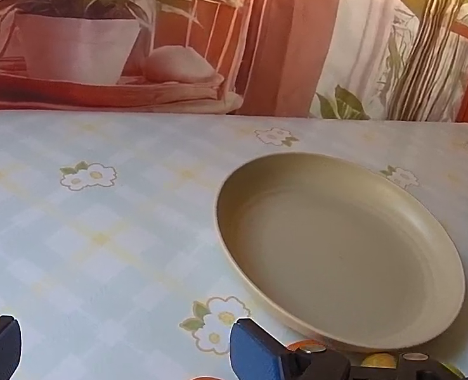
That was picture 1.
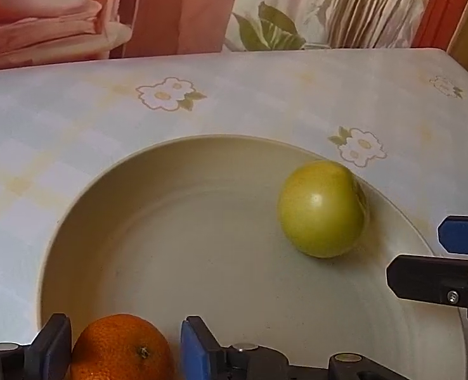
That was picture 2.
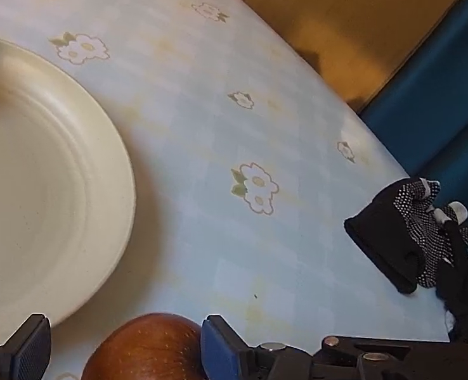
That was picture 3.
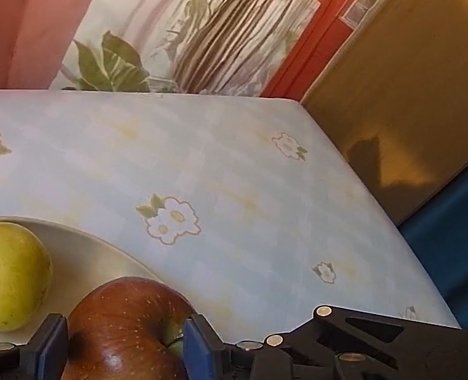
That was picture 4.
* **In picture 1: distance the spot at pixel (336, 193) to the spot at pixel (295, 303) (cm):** 13.5
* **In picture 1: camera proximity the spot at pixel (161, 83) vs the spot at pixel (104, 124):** spot at pixel (104, 124)
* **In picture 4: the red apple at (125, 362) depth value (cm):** 13.5
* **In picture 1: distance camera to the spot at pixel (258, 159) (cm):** 38.4
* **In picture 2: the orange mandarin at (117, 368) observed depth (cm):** 14.4
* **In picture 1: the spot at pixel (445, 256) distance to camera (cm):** 34.8
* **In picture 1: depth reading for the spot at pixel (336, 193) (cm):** 40.4
